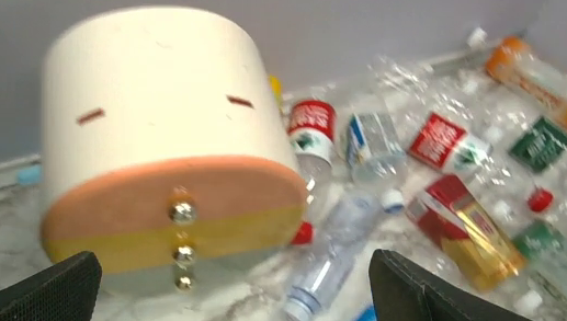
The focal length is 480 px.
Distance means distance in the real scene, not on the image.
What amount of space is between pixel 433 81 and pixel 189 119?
47.4cm

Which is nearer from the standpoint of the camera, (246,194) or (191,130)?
(191,130)

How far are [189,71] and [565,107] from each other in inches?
23.98

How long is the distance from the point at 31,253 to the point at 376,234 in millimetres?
419

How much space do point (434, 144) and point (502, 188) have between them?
106 mm

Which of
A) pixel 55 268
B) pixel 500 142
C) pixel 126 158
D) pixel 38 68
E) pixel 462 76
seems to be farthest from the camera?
pixel 462 76

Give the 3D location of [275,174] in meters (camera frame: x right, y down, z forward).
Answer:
(-0.006, 0.012, 0.367)

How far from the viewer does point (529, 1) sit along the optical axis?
0.815 m

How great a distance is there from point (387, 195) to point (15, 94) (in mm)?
439

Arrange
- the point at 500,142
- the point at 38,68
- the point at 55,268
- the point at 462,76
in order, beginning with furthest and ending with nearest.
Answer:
the point at 462,76, the point at 500,142, the point at 38,68, the point at 55,268

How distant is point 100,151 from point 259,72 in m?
0.169

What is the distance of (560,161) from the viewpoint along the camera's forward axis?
67.9 centimetres

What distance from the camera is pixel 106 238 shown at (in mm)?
368

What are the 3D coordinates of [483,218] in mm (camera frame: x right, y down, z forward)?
(235, 70, 571)

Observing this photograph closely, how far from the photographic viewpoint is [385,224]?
24.51 inches

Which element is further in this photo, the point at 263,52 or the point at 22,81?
the point at 263,52

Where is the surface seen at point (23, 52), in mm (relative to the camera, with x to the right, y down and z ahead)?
(-256, -107, 462)

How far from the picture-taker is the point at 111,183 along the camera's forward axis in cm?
32.0

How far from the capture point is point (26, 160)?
576mm

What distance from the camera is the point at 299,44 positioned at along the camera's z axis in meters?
0.637

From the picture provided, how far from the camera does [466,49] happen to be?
2.705 ft

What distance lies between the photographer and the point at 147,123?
1.120 ft

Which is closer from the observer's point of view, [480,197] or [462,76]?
[480,197]
